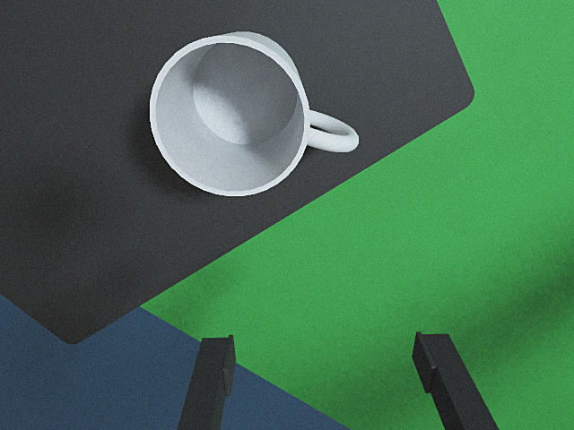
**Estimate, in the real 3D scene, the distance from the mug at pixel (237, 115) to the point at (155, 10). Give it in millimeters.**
85 millimeters

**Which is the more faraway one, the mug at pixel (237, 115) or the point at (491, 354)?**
The point at (491, 354)

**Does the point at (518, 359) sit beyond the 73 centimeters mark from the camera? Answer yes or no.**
No

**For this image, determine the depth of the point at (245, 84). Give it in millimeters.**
267 millimeters

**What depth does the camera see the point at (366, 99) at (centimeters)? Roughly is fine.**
28 centimeters

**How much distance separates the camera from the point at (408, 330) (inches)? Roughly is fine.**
15 inches

